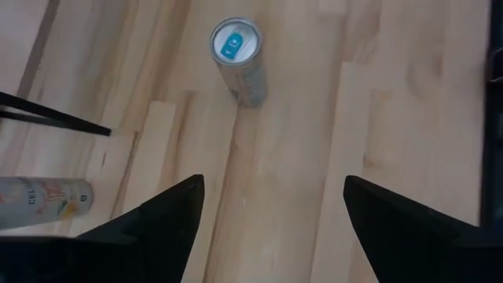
How far forward until the jaws are level with the can at pixel (236, 38) in mm?
Answer: ~168 mm
How far left/right must the TCP travel to sit in line with the can at pixel (236, 38) in mm?
Answer: 27 mm to the left
